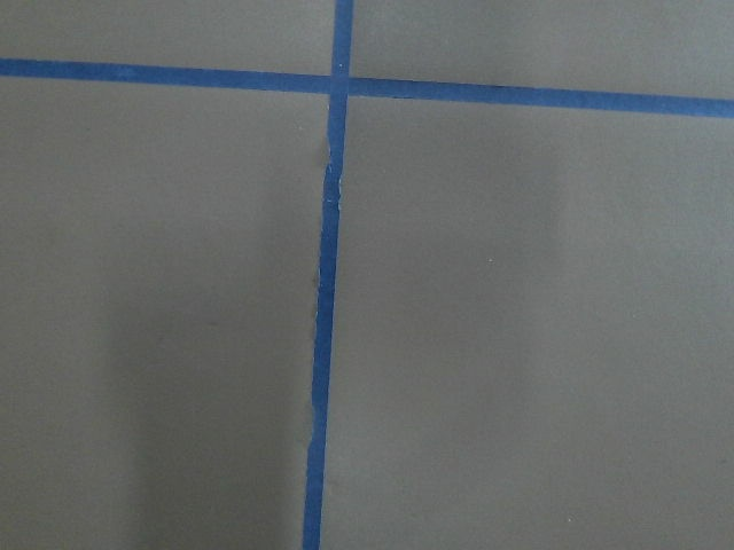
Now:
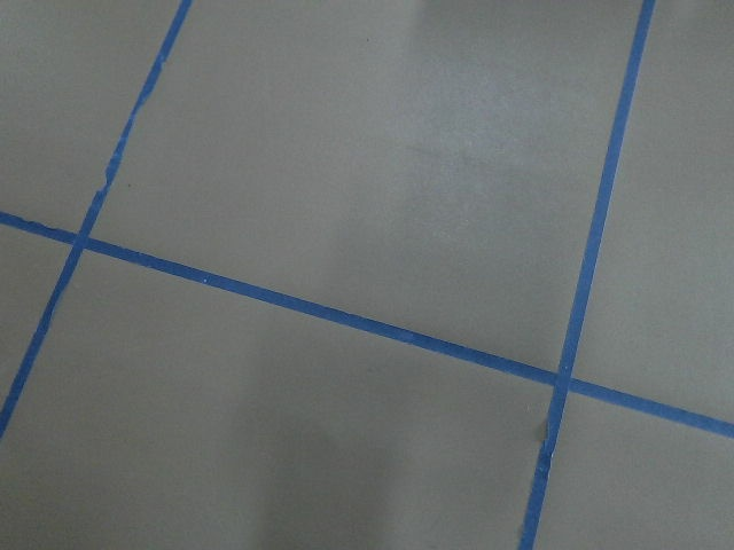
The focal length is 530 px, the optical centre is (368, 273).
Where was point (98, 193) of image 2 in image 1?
out of view
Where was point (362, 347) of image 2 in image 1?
[70, 101]
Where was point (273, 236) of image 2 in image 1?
out of view
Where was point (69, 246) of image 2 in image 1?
out of view
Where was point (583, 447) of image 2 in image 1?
[376, 162]
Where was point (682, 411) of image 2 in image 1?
[495, 89]
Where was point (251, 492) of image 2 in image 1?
out of view
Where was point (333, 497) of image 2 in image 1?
[79, 296]
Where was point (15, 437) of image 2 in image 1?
out of view
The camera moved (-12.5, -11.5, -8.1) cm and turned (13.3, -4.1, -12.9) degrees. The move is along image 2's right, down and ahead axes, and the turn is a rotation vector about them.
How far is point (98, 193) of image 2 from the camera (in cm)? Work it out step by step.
Same point in image 1: out of view, so can't triangulate
Estimated depth ≈ 44.9 cm
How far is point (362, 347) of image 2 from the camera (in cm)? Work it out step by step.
Same point in image 1: (70, 101)
Lens distortion: small
With the camera's turn undone = (70, 101) rotated by (-13.3, 4.1, 12.9) degrees = (161, 180)
Disparity in x = 161 - 362 = -201 px
Pixels from centre = 161 - 368 = -207 px
Depth = (focal length × move right - pixels from centre × move ahead) / disparity = (530 × (-12.5) - (-207) × (-8.1)) / (-201) = (-6625 - 1676.7) / (-201) = -8301.7 / (-201) = 41.3 cm
